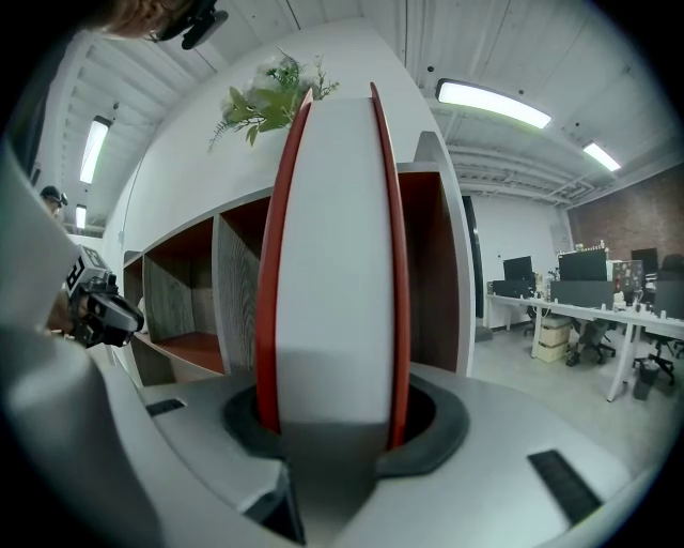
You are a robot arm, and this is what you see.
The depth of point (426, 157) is 0.14 metres.
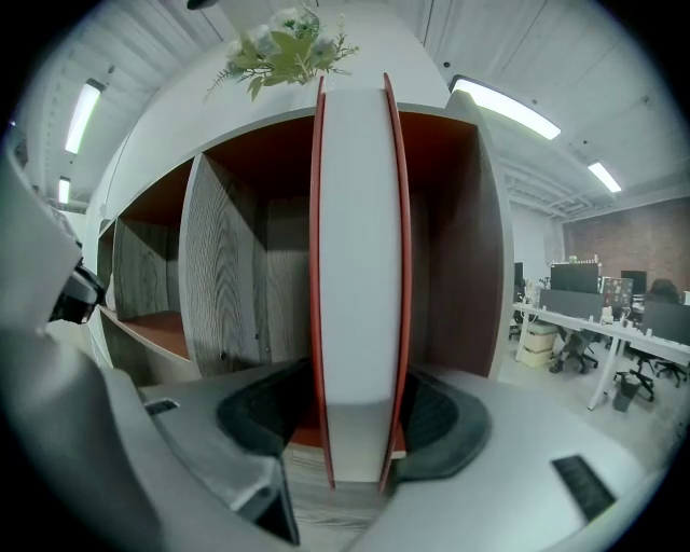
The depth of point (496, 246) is 0.09 metres.
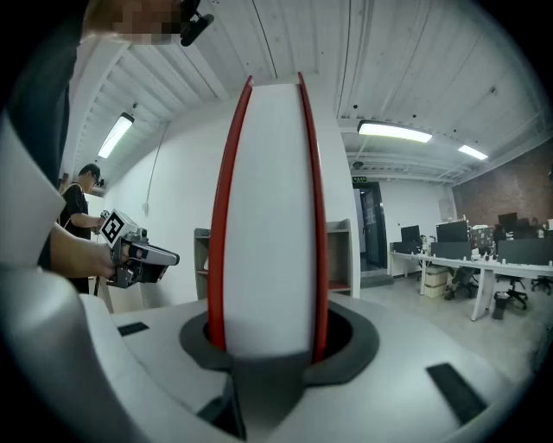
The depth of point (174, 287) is 0.88 metres.
